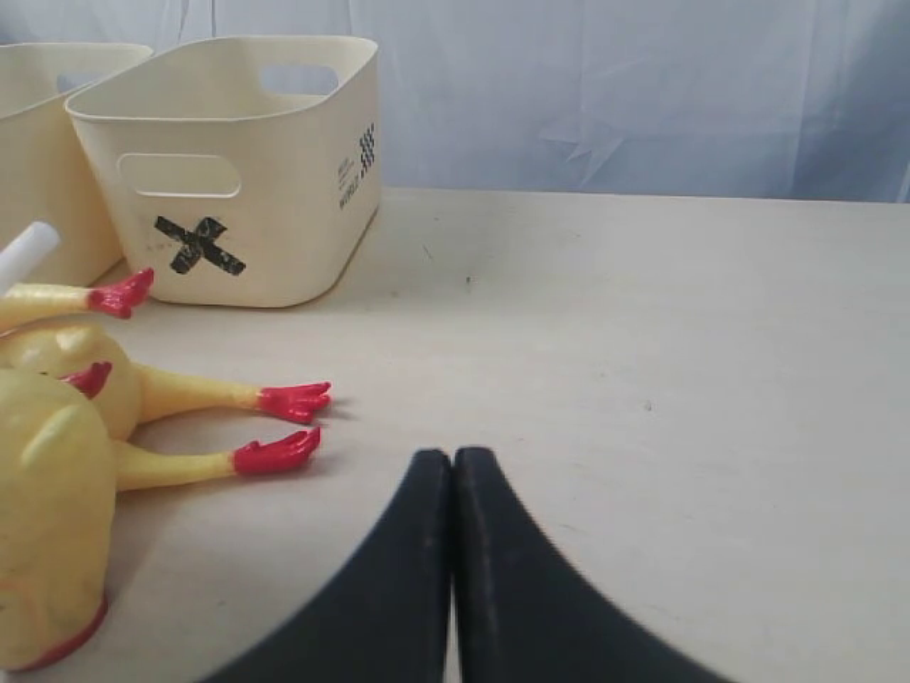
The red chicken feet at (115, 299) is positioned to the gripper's left.
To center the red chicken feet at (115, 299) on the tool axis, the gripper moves 15.4 cm to the left and 3.7 cm down.
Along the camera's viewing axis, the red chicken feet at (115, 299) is 33.0 cm out.
